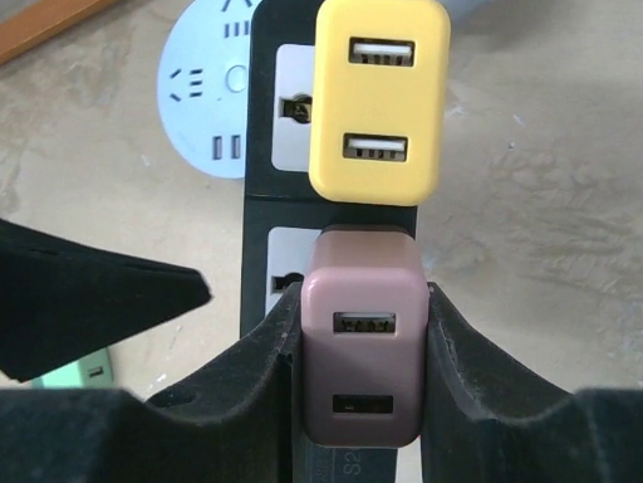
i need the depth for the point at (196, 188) approx. 34.7 centimetres
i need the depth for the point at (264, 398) approx. 7.6 centimetres
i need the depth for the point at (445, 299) approx. 12.4 centimetres
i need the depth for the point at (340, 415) approx. 11.6 centimetres
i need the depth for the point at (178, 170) approx. 35.2 centimetres
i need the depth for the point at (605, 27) approx. 24.1 centimetres
